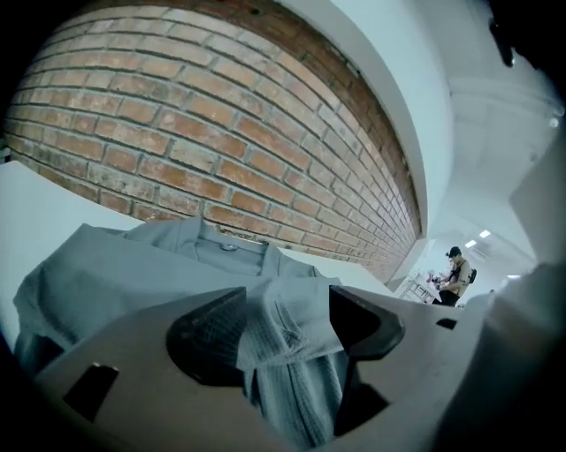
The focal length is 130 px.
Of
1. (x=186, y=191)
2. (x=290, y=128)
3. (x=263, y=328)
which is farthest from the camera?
(x=290, y=128)

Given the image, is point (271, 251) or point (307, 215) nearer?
point (271, 251)

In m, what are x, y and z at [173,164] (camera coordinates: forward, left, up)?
(0.243, 0.266, 0.142)

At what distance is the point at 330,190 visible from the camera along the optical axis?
0.474 metres

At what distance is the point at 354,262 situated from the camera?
2.731 feet

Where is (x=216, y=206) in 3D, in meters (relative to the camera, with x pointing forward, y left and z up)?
(0.332, 0.189, 0.050)

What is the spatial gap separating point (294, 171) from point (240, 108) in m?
0.226

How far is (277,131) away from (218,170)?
0.603 ft

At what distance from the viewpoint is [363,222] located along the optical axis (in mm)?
670

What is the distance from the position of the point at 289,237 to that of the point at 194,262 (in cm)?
34.8

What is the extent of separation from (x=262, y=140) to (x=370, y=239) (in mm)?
865

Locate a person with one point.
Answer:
(457, 269)

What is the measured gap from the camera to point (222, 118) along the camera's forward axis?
0.246m

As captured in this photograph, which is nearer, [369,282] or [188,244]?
[188,244]

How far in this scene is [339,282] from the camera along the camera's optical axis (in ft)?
1.052

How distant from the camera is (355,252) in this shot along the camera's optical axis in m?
0.779

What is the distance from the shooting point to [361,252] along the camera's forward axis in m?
0.812

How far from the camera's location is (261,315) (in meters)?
0.146
